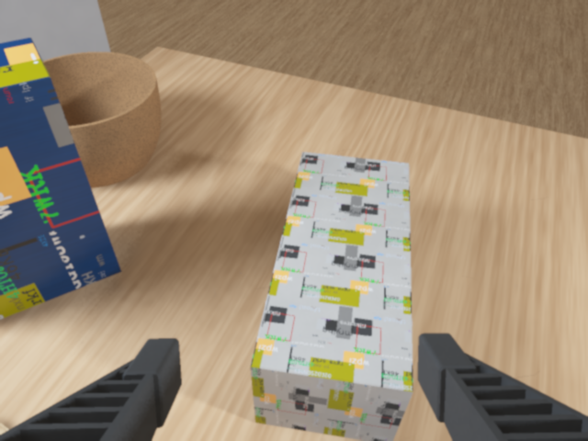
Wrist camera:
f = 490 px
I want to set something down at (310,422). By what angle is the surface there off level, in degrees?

around 90°

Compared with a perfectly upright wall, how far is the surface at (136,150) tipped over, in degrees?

around 12°

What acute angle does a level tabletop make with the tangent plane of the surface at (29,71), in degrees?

around 0°

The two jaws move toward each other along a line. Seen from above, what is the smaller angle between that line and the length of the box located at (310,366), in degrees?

around 80°

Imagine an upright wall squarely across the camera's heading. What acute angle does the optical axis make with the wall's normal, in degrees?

around 45°

